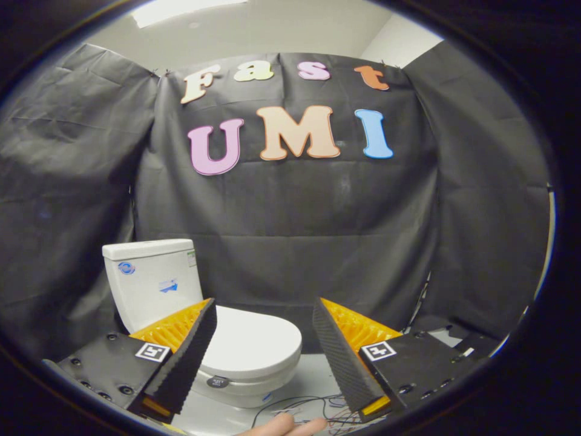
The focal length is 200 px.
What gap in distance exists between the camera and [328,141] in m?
0.816

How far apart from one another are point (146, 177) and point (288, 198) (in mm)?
751

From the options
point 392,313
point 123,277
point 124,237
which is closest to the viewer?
point 123,277

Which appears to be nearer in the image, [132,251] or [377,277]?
[132,251]

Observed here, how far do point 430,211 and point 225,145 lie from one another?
3.555 feet

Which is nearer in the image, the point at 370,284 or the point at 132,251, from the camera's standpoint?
the point at 132,251

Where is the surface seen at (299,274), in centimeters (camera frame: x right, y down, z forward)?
(4.5, 28.7, 84.8)

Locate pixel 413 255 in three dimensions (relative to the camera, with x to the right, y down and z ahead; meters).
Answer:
(0.618, 0.201, 0.838)

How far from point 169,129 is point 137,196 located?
1.496 feet

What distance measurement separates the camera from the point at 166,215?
84.4 cm

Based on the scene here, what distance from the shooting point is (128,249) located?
0.427 meters

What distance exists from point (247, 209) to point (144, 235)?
0.573 metres

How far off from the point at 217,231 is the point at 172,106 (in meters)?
0.914

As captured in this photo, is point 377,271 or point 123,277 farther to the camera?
point 377,271

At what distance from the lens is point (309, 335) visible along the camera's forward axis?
2.711ft

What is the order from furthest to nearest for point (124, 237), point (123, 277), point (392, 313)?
point (392, 313) > point (124, 237) > point (123, 277)

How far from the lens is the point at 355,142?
0.823 meters

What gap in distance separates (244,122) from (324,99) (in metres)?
0.416

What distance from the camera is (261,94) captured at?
0.808m

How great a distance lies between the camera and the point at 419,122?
0.821 m

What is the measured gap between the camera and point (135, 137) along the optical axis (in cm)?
71.5

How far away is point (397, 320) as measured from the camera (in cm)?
84.1

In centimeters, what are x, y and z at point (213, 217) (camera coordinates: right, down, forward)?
(-34.8, -0.4, 85.1)
